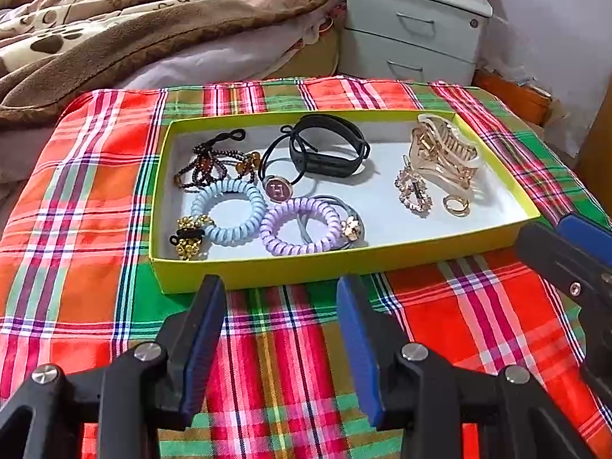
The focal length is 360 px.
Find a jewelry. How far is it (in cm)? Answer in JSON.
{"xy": [292, 208], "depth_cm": 25.2}
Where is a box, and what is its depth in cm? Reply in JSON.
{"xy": [388, 127], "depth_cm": 32.5}
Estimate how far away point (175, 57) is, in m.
0.54
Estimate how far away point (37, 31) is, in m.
0.73
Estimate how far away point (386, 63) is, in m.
0.91
